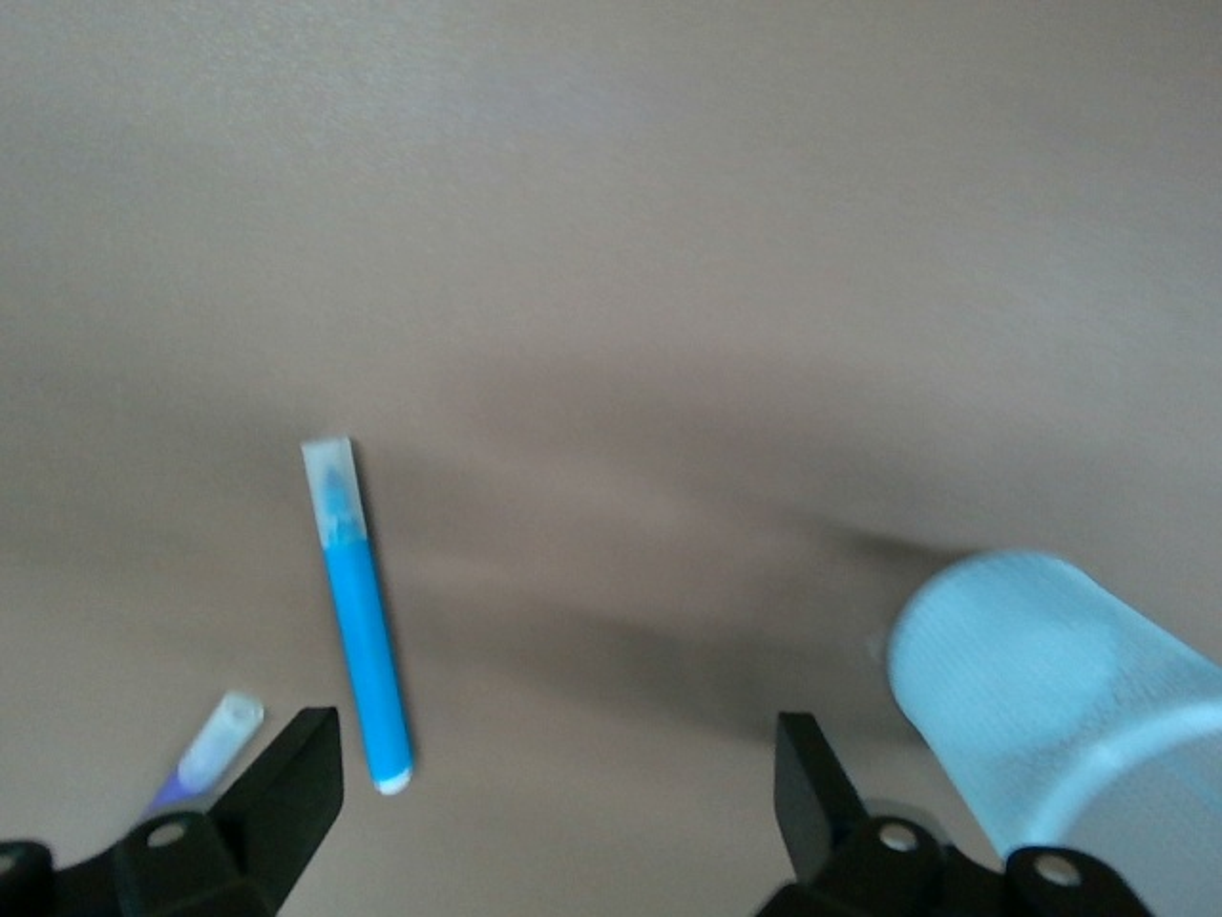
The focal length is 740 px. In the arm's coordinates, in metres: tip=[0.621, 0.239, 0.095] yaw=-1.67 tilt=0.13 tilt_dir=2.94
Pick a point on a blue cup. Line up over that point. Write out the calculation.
Blue cup: at (1041, 698)
Spot straight below the gripper: (585, 565)
Error right in the picture ~ 0.122 m
Error up in the picture ~ -0.010 m
Picture right, in the arm's axes = (cos(yaw), sin(yaw)) = (cos(-1.67), sin(-1.67)) = (-0.099, -0.995)
Picture up, in the arm's axes = (-sin(yaw), cos(yaw)) = (0.995, -0.099)
Move = error right * picture right + error up * picture up = 0.122 * (-0.099, -0.995) + (-0.010) * (0.995, -0.099) = (-0.022, -0.120) m
Target = tip + move = (0.621, 0.239) + (-0.022, -0.120) = (0.599, 0.119) m
Distance to move = sqrt((-0.022)**2 + (-0.120)**2) = 0.122 m
Lined up to begin with (within 0.02 m)? 0.122 >= 0.02, so no
